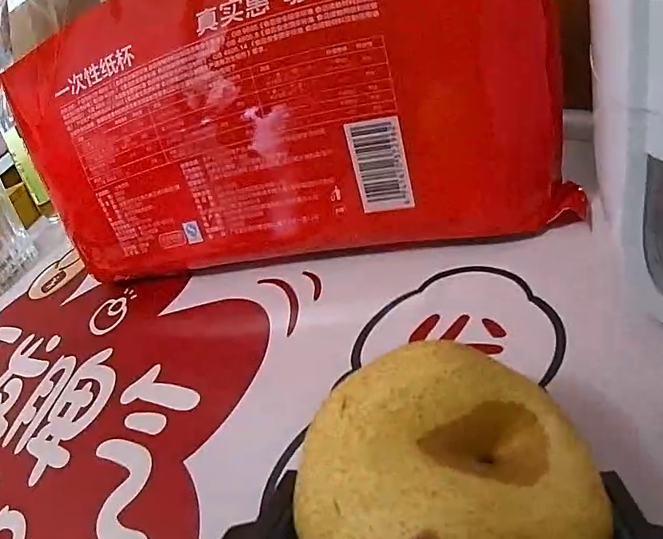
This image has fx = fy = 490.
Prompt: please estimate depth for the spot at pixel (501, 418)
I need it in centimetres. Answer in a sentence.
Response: The spot at pixel (501, 418) has a depth from the camera of 8.6 cm.

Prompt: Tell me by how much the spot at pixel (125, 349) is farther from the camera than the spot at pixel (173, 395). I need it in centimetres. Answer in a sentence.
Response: Along the optical axis, the spot at pixel (125, 349) lies beyond the spot at pixel (173, 395) by 3.9 cm.

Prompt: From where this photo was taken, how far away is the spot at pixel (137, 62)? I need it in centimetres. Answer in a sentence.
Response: The camera's distance to the spot at pixel (137, 62) comes out to 19.4 cm.

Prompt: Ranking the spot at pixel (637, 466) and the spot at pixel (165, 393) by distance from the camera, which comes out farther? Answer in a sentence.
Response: Between the spot at pixel (637, 466) and the spot at pixel (165, 393), the greater distance from the camera belongs to the spot at pixel (165, 393).

